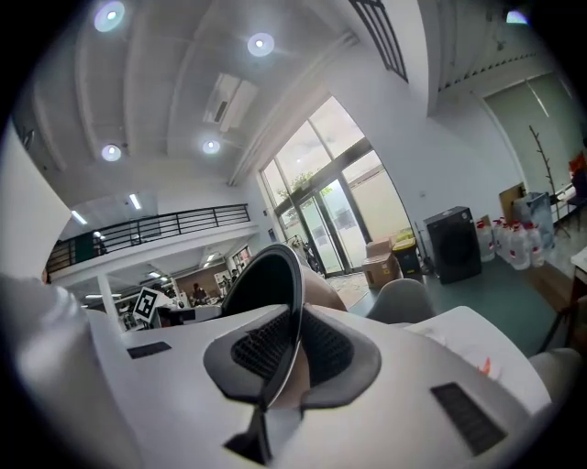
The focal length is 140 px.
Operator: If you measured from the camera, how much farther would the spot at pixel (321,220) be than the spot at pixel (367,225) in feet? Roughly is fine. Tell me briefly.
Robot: 3ft behind.
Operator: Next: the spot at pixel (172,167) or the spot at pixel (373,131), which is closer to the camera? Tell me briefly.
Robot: The spot at pixel (373,131) sits closer.
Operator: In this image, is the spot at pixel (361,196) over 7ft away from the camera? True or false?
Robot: True
